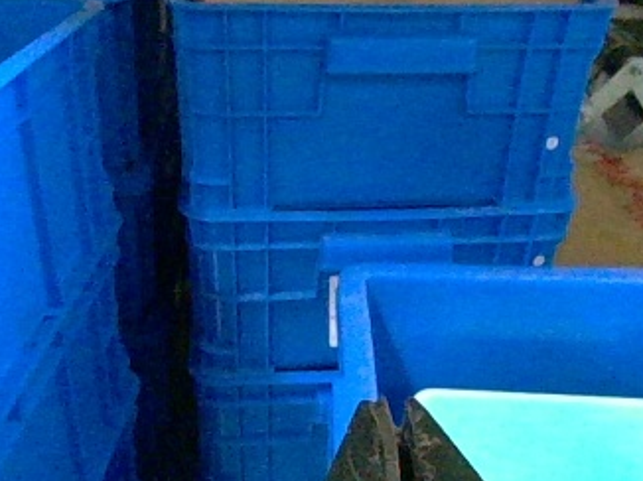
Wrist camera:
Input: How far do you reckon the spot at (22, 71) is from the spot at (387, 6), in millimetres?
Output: 251 millimetres
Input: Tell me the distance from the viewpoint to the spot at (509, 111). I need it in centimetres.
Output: 59.8 centimetres
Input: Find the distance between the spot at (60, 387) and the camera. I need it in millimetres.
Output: 489 millimetres
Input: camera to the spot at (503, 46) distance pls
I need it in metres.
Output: 0.572 metres
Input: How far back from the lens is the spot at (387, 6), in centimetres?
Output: 54.7 centimetres
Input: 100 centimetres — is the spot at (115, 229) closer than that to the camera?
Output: yes
